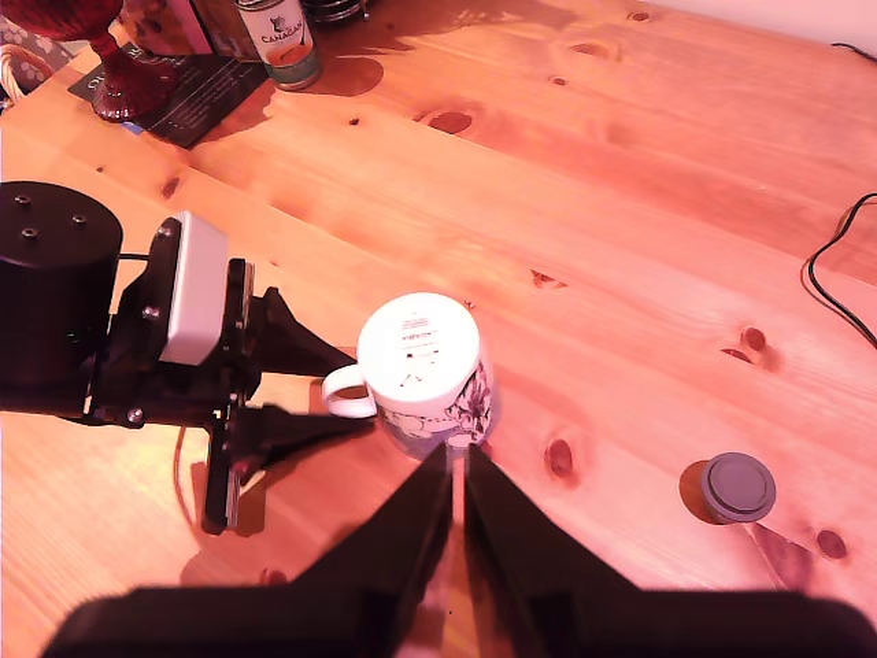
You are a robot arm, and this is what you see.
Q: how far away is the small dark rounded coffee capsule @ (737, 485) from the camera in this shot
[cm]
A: Approximately 32.6 centimeters
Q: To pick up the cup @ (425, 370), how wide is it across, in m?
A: Approximately 0.096 meters
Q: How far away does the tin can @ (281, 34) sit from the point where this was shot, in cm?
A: Approximately 57.3 centimeters
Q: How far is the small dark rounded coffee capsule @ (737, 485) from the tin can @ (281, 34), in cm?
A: Approximately 52.5 centimeters
